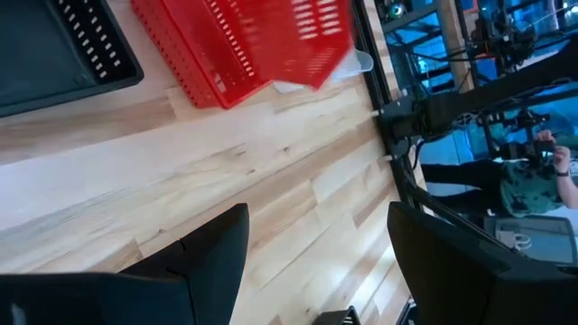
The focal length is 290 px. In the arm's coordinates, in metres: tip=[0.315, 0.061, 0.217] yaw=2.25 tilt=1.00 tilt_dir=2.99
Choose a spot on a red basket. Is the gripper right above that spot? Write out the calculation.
Red basket: pixel (208, 32)
Spot straight below the gripper: (109, 230)
Gap right in the image ≈ 0.069 m
Gap up in the image ≈ 0.233 m
Image right, in the arm's axes = (cos(yaw), sin(yaw)) = (cos(2.25), sin(2.25)) = (-0.628, 0.778)
Image up, in the arm's axes = (-sin(yaw), cos(yaw)) = (-0.778, -0.628)
Move = gap right · image right + gap up · image up = 0.069 · (-0.628, 0.778) + 0.233 · (-0.778, -0.628) = (-0.225, -0.093) m
Goal = tip + move = (0.315, 0.061) + (-0.225, -0.093) = (0.090, -0.032) m
Length of the move = √((-0.225)² + (-0.093)²) = 0.243 m
Lined up (within 0.02 m)? 0.243 ≥ 0.02, so no
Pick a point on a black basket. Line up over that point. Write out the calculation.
Black basket: pixel (69, 61)
Spot straight below the gripper: (109, 230)
Gap right in the image ≈ -0.052 m
Gap up in the image ≈ 0.140 m
Image right, in the arm's axes = (cos(yaw), sin(yaw)) = (cos(2.25), sin(2.25)) = (-0.628, 0.778)
Image up, in the arm's axes = (-sin(yaw), cos(yaw)) = (-0.778, -0.628)
Move = gap right · image right + gap up · image up = -0.052 · (-0.628, 0.778) + 0.140 · (-0.778, -0.628) = (-0.076, -0.128) m
Goal = tip + move = (0.315, 0.061) + (-0.076, -0.128) = (0.239, -0.067) m
Length of the move = √((-0.076)² + (-0.128)²) = 0.149 m
Lined up before the move (within 0.02 m)? 0.149 ≥ 0.02, so no
